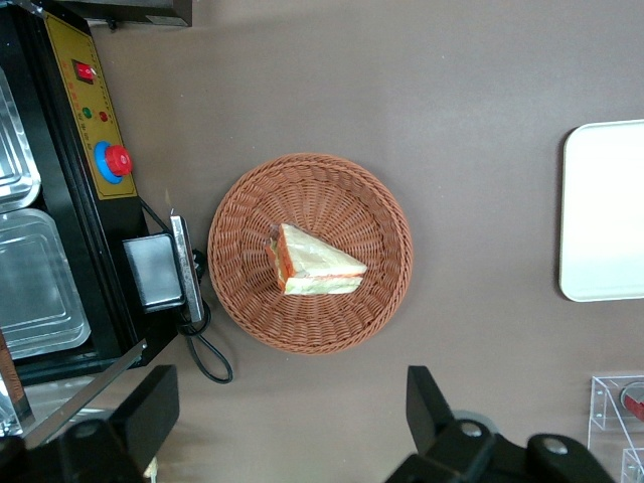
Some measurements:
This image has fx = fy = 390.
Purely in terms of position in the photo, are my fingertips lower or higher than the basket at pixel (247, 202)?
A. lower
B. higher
A. lower
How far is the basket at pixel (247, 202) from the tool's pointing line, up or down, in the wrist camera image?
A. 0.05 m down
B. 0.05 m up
B. 0.05 m up
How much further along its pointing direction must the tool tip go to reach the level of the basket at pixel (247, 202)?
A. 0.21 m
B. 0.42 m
B. 0.42 m
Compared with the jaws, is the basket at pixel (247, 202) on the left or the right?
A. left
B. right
A. left
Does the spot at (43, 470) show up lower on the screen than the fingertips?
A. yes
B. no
A. yes
